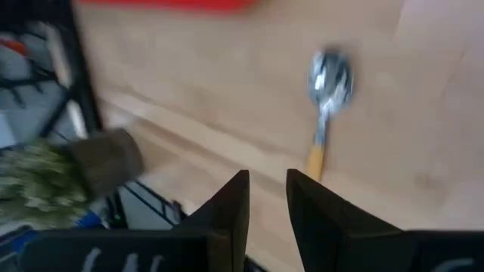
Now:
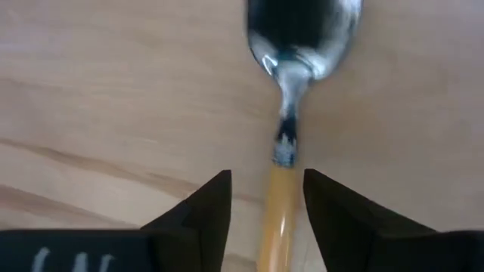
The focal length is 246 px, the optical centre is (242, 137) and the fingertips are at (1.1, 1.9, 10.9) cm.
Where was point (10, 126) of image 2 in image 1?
[191, 107]
